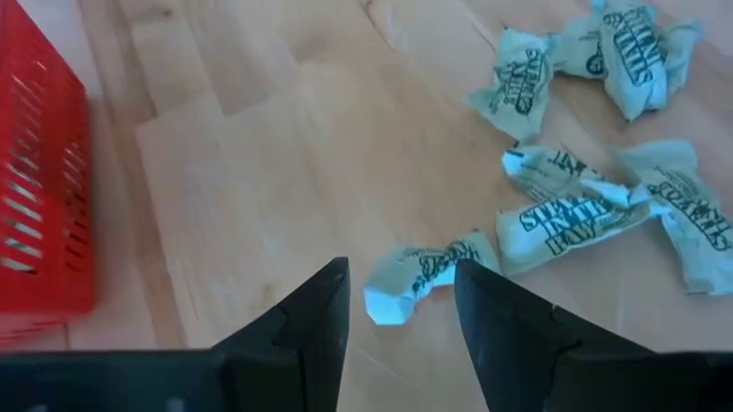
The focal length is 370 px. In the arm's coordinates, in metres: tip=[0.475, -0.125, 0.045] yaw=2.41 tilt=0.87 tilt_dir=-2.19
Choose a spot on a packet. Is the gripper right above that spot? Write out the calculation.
Packet: at (416, 269)
Spot straight below the gripper: (404, 275)
Offset right in the picture ~ 0.004 m
Offset up in the picture ~ 0.002 m
Picture right, in the arm's axes = (cos(yaw), sin(yaw)) = (cos(2.41), sin(2.41)) = (-0.744, 0.668)
Picture up, in the arm's axes = (-sin(yaw), cos(yaw)) = (-0.668, -0.744)
Move = offset right * picture right + offset up * picture up = 0.004 * (-0.744, 0.668) + 0.002 * (-0.668, -0.744) = (-0.004, 0.001) m
Target = tip + move = (0.475, -0.125) + (-0.004, 0.001) = (0.471, -0.124) m
Length of the move = sqrt((-0.004)**2 + 0.001**2) = 0.004 m
Lined up (within 0.02 m)? 0.004 < 0.02, so yes
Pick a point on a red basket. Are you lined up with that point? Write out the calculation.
Red basket: at (47, 242)
Spot straight below the gripper: (404, 275)
Offset right in the picture ~ -0.123 m
Offset up in the picture ~ 0.017 m
Picture right, in the arm's axes = (cos(yaw), sin(yaw)) = (cos(2.41), sin(2.41)) = (-0.744, 0.668)
Picture up, in the arm's axes = (-sin(yaw), cos(yaw)) = (-0.668, -0.744)
Move = offset right * picture right + offset up * picture up = -0.123 * (-0.744, 0.668) + 0.017 * (-0.668, -0.744) = (0.080, -0.095) m
Target = tip + move = (0.475, -0.125) + (0.080, -0.095) = (0.555, -0.220) m
Length of the move = sqrt(0.080**2 + (-0.095)**2) = 0.124 m
Lined up (within 0.02 m)? 0.124 >= 0.02, so no
